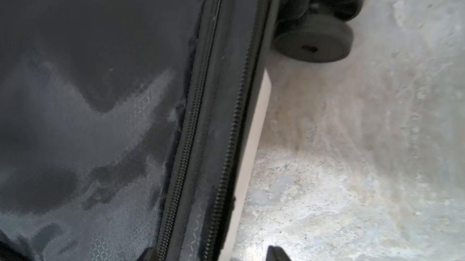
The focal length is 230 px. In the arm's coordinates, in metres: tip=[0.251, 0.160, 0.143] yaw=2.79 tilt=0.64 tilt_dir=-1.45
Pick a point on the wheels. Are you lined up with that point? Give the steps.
Wheels: at (316, 42)
Going straight down, the gripper lands at: (259, 196)
Gap right in the picture: about 0.050 m
Gap up in the picture: about 0.115 m
Picture right, in the arm's axes = (cos(yaw), sin(yaw)) = (cos(2.79), sin(2.79)) = (-0.939, 0.344)
Picture up, in the arm's axes = (-sin(yaw), cos(yaw)) = (-0.344, -0.939)
Move = gap right * picture right + gap up * picture up = 0.050 * (-0.939, 0.344) + 0.115 * (-0.344, -0.939) = (-0.087, -0.091) m
Target = tip + move = (0.251, 0.160) + (-0.087, -0.091) = (0.164, 0.069) m
Distance to move = sqrt((-0.087)^2 + (-0.091)^2) = 0.126 m
Lined up (within 0.02 m)? 0.126 >= 0.02, so no
